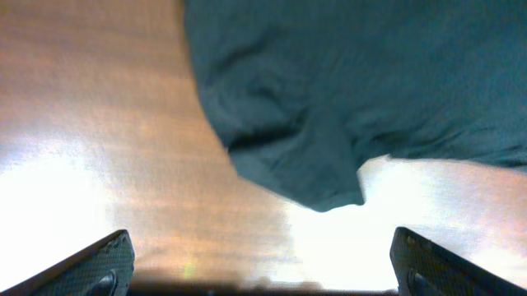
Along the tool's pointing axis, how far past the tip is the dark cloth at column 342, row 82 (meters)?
Roughly 0.262 meters.
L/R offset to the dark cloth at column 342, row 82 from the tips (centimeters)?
Just about 9.7 centimeters to the right.
